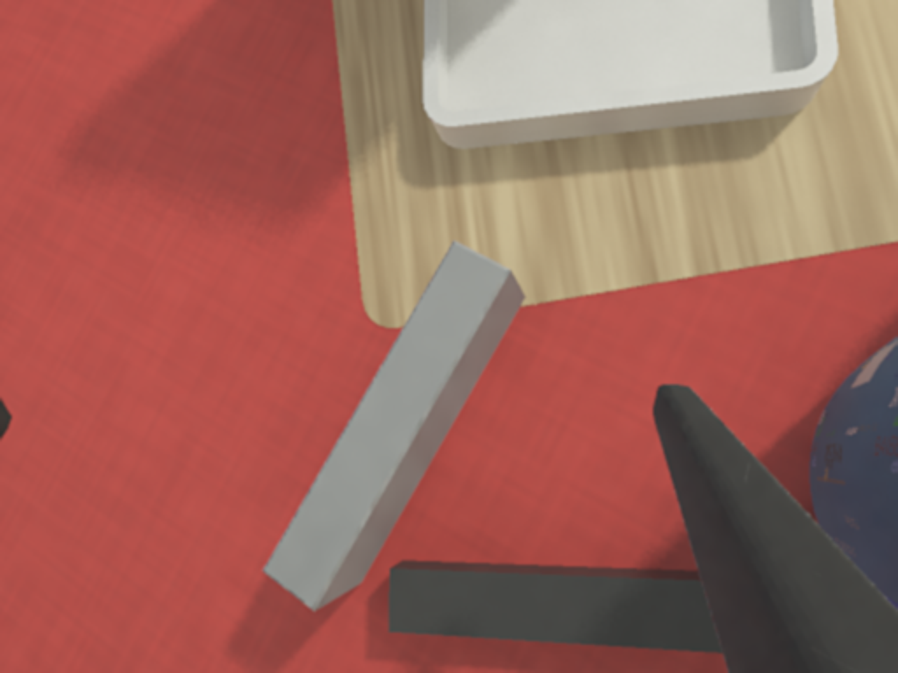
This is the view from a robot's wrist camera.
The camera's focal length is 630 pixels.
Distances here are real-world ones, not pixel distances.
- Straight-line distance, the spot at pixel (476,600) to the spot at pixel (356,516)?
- 38 mm
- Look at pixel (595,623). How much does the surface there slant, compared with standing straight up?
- 90 deg
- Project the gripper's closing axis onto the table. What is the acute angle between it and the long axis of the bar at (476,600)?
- 0 deg
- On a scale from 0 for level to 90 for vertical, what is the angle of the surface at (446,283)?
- 0 deg
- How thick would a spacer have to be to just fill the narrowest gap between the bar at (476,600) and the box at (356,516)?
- 7 mm
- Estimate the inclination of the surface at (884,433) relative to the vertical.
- 4 deg
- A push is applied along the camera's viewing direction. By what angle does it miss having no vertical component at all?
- 74 deg
